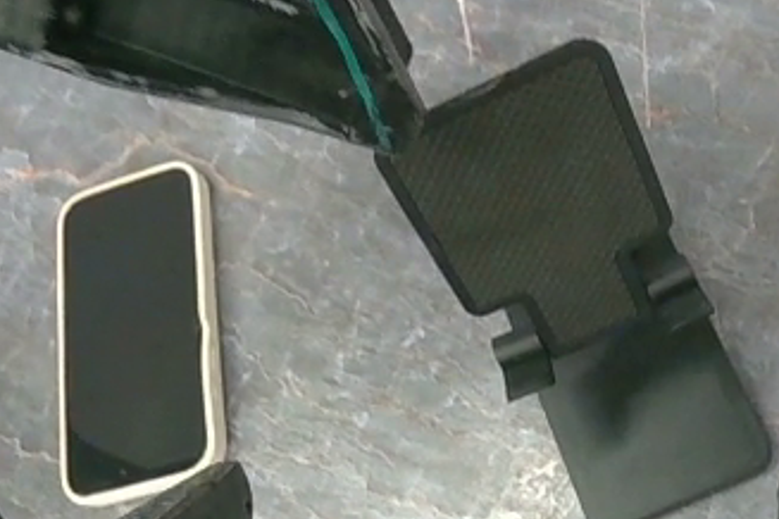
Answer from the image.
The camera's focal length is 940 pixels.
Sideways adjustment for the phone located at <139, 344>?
Left 165 mm.
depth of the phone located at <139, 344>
~406 mm.
